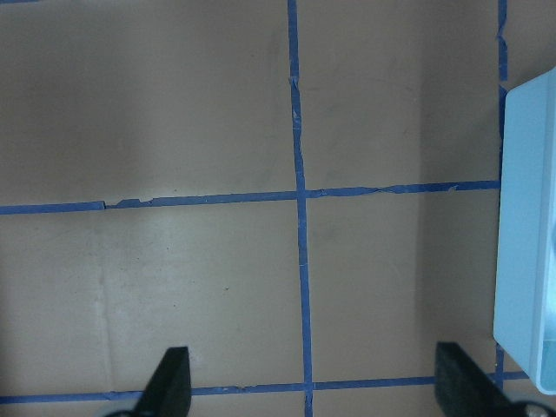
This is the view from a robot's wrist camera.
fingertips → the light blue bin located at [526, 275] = 0.350 meters
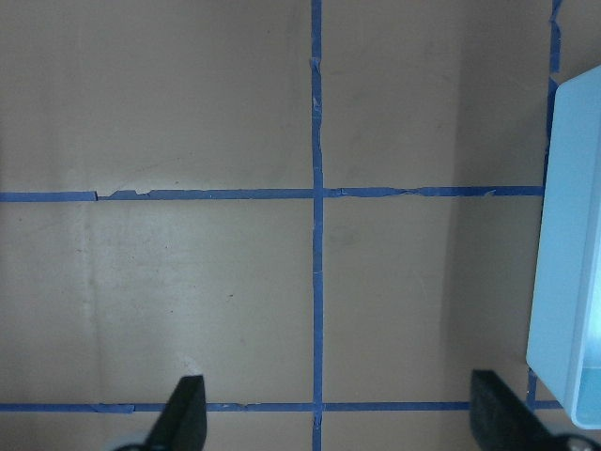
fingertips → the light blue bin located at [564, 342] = 0.330 meters
